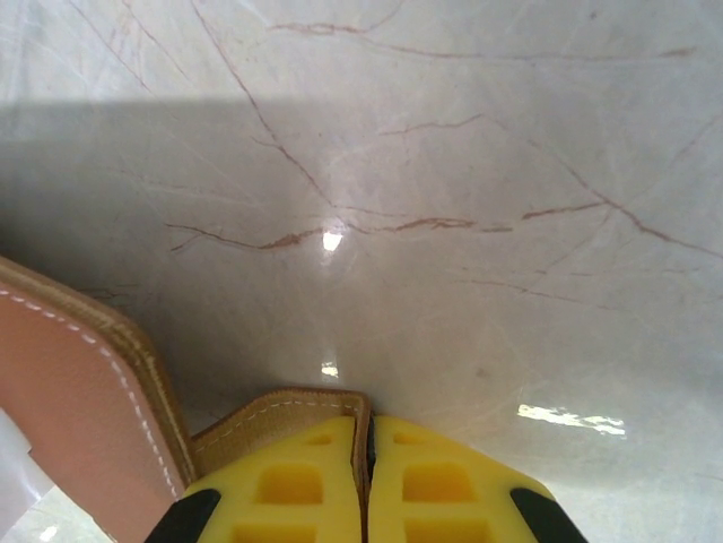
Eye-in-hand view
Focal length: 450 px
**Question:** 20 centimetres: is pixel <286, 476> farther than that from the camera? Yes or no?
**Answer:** No.

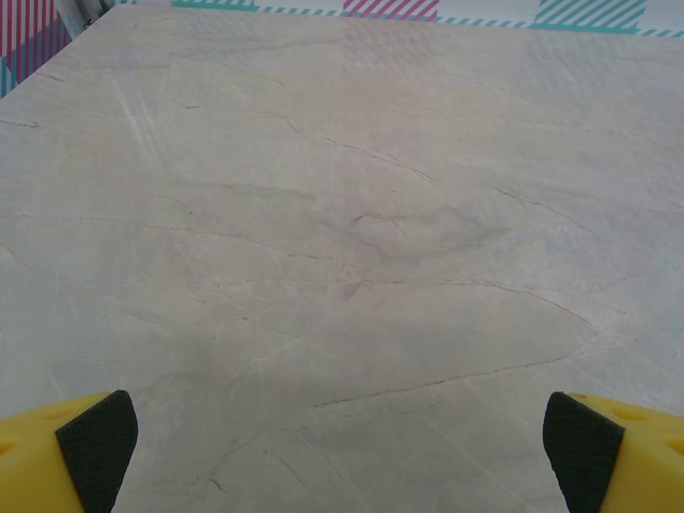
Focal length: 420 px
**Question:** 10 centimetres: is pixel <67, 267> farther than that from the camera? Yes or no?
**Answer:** Yes.

